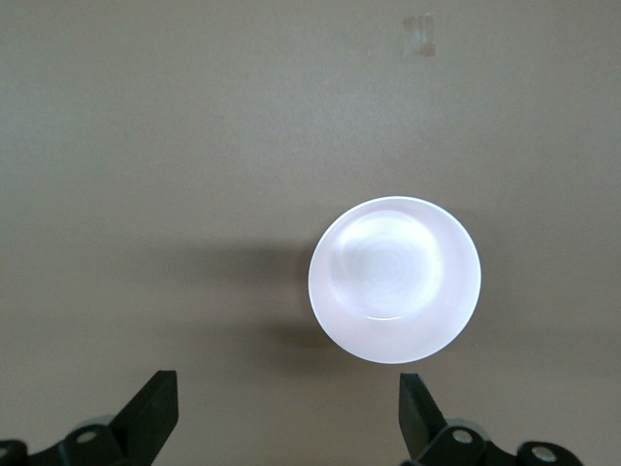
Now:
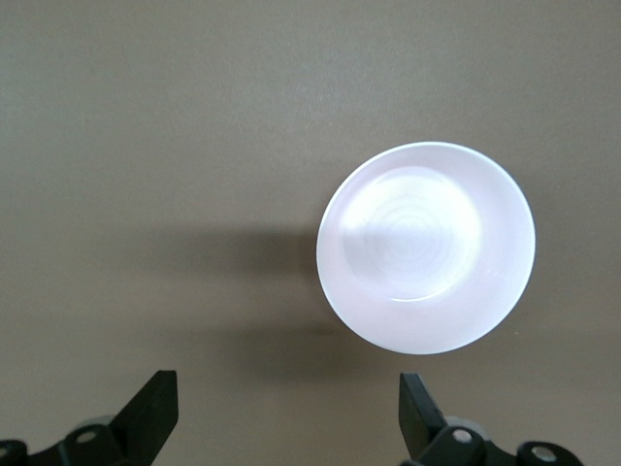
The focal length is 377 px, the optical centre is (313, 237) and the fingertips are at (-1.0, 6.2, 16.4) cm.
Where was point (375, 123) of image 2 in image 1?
[356, 175]
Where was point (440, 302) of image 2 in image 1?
[410, 320]
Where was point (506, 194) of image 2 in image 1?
[460, 239]
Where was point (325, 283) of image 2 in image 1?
[314, 304]
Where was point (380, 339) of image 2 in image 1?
[359, 351]
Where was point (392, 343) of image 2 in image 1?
[369, 354]
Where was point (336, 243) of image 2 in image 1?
[325, 272]
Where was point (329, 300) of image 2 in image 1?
[317, 318]
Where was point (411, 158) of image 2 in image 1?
[387, 205]
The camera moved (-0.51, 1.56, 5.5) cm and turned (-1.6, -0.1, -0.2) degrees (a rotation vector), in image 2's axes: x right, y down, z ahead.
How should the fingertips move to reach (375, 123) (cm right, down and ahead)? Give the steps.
In image 1: (356, 175)
Lens distortion: small
Corrected for the turn = (356, 175) rotated by (1.6, 0.1, 0.2) degrees = (357, 164)
Disparity in y = 164 - 123 = 41 px
Pixels from centre = 164 - 237 = -73 px
Depth = (focal length * move down - pixels from centre * move ahead) / disparity = (377 * 1.56 - (-73) * 5.5) / 41 = (588.12 - (-401.5)) / 41 = 989.62 / 41 = 24.1 cm
Right of the camera = (x - centre x) * depth / focal length = (375 - 313) * 24.1 / 377 = 4.0 cm
Down from the camera = (y - centre y) * depth / focal length = (123 - 237) * 24.1 / 377 = -7.3 cm
From the fingertips = (right, down, depth) - fingertips = (4.0, -7.3, 24.1) - (-1.0, 6.2, 16.4) = (5.0, -13.5, 7.7) cm
Between the fingers? no
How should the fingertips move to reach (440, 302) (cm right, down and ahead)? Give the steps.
In image 1: (410, 320)
Lens distortion: small
Corrected for the turn = (410, 320) rotated by (1.6, 0.1, 0.2) degrees = (410, 309)
Disparity in x = 410 - 440 = -30 px
Pixels from centre = 410 - 313 = 97 px
Depth = (focal length * move right - pixels from centre * move ahead) / disparity = (377 * (-0.51) - 97 * 5.5) / (-30) = (-192.27 - 533.5) / (-30) = -725.77 / (-30) = 24.2 cm
Right of the camera = (x - centre x) * depth / focal length = (440 - 313) * 24.2 / 377 = 8.2 cm
Down from the camera = (y - centre y) * depth / focal length = (302 - 237) * 24.2 / 377 = 4.2 cm
From the fingertips = (right, down, depth) - fingertips = (8.2, 4.2, 24.2) - (-1.0, 6.2, 16.4) = (9.2, -2.0, 7.8) cm
Between the fingers? no
